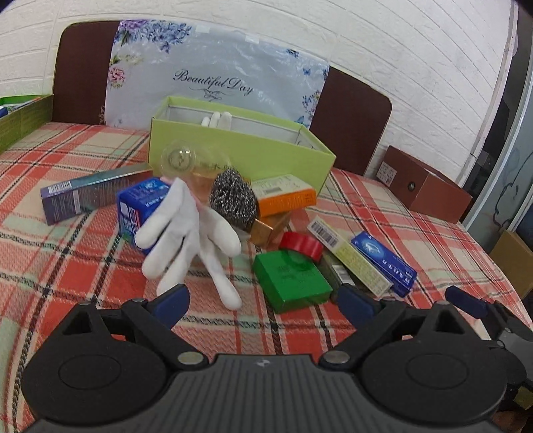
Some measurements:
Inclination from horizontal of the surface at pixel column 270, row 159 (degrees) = 87
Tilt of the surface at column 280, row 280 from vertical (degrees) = 88
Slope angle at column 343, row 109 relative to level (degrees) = 87
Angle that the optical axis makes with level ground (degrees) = 32
